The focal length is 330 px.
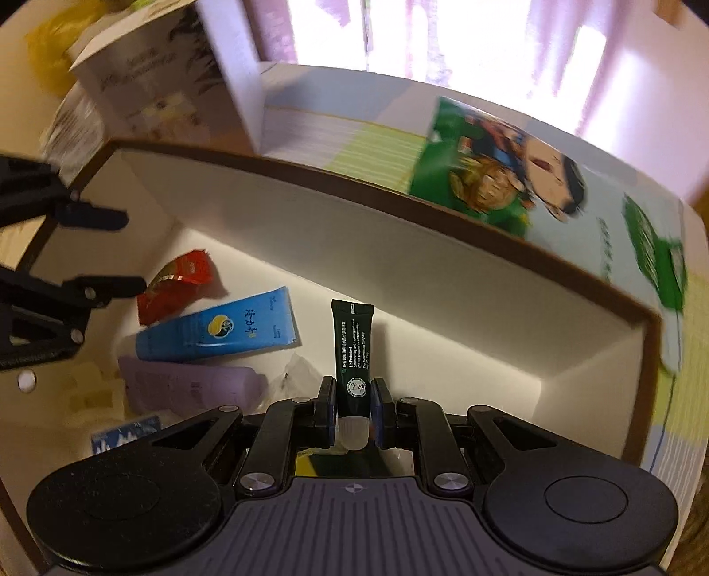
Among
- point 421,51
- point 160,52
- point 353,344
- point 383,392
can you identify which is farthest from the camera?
point 421,51

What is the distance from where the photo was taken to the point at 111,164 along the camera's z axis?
7.21 inches

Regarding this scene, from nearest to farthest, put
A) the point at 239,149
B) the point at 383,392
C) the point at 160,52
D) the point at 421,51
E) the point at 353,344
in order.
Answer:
the point at 383,392 → the point at 353,344 → the point at 160,52 → the point at 239,149 → the point at 421,51

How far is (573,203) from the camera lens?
0.176 m

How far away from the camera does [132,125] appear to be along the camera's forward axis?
0.738 ft

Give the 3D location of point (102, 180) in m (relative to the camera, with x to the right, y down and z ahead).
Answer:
(-0.189, -0.095, 0.182)

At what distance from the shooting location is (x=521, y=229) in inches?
6.79

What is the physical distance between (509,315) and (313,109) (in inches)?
12.35

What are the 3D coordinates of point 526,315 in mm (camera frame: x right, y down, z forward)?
(79, 4, 137)

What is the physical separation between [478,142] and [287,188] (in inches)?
4.98

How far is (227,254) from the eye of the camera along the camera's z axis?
0.254 m

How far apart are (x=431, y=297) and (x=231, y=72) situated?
25.1cm

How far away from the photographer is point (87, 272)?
0.660 ft

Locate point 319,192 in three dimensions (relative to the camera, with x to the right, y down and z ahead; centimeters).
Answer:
(-1.4, -4.8, 13.5)

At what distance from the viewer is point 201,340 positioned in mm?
209

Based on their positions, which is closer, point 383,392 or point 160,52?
point 383,392

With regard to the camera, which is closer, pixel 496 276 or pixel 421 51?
pixel 496 276

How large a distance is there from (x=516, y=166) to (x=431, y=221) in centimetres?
11.0

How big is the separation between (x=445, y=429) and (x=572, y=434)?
0.096 meters

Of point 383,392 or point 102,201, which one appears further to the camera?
point 102,201

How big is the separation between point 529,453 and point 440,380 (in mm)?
141

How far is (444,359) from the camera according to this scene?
8.08 inches

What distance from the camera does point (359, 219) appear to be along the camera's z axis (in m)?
0.138
